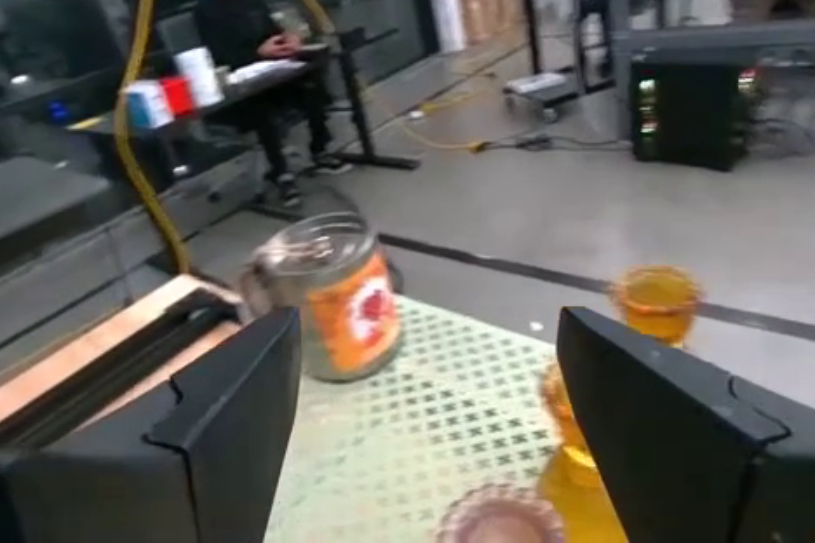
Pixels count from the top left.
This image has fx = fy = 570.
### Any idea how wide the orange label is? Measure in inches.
2.2 inches

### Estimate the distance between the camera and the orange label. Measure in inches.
13.8 inches

